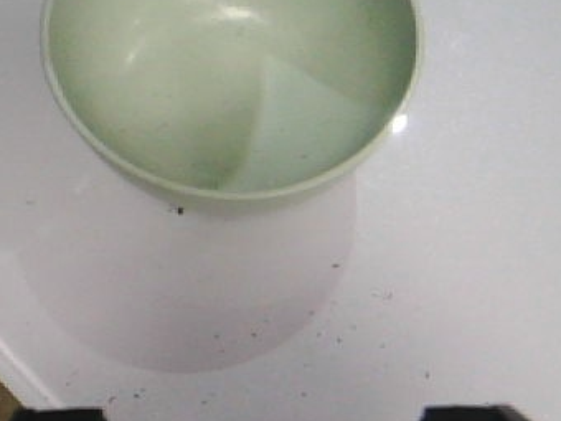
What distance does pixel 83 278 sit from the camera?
0.31 meters

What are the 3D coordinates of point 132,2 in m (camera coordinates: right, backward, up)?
(-0.057, -0.318, 0.080)

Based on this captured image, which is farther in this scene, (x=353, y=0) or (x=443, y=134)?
(x=443, y=134)

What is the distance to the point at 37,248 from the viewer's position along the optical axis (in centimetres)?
31.1

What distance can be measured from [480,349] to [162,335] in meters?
0.12

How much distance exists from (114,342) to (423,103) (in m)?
0.16

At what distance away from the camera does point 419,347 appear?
30.9 centimetres

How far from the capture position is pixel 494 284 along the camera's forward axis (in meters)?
0.32

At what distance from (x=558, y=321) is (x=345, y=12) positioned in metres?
0.14

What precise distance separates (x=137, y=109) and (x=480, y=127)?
0.474 ft

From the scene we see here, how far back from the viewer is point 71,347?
29.6 centimetres

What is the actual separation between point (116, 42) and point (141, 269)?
8.8 centimetres

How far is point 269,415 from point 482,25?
0.20 metres

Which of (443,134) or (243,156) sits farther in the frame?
(443,134)

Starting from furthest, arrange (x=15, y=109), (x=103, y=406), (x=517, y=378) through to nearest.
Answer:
(x=15, y=109) > (x=517, y=378) > (x=103, y=406)

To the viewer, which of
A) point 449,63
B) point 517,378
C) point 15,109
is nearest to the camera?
point 517,378

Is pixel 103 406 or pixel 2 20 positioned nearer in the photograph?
pixel 103 406

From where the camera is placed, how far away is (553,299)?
0.32 metres

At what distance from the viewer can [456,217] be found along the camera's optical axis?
0.33 metres

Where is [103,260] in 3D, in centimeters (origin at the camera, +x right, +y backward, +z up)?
(-6.9, -31.1, -1.9)

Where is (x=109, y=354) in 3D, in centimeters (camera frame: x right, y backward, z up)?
(-6.3, -29.6, -5.3)

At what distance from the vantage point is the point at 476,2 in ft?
1.24

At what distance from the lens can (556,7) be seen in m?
0.38
